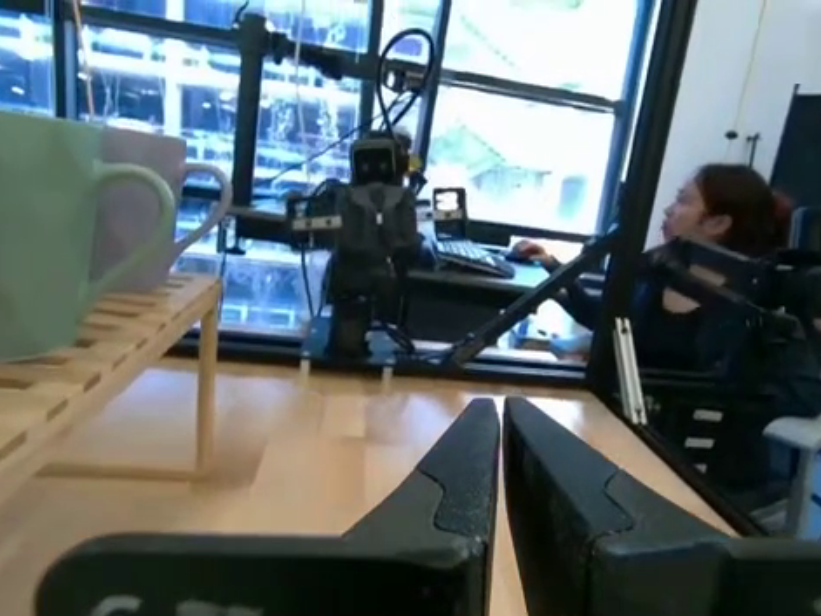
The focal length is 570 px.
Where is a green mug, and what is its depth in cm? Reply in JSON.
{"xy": [13, 173], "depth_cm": 20.8}
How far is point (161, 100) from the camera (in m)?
2.571
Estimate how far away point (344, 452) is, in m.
0.555
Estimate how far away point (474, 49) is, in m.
3.358
